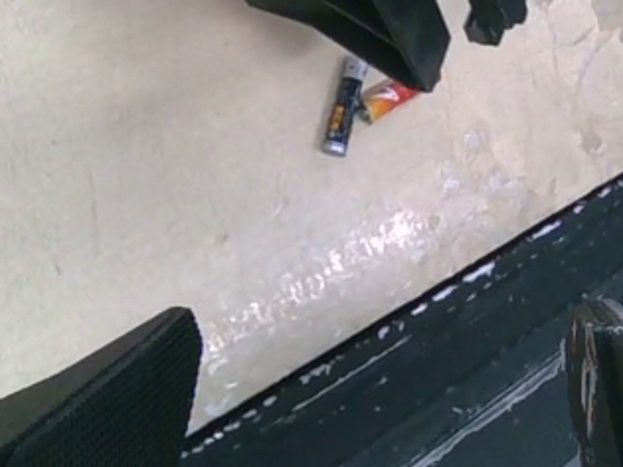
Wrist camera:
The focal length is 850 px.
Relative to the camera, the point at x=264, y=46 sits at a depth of 13.7 inches.
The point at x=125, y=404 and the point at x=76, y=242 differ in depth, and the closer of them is the point at x=125, y=404.
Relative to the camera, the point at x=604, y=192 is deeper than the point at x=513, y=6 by 7.8 inches.
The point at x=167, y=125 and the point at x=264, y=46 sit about 2.0 inches from each other.
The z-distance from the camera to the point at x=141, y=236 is 13.1 inches.
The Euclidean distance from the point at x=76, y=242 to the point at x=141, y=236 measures 0.9 inches.
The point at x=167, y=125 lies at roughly 13.1 inches from the camera.
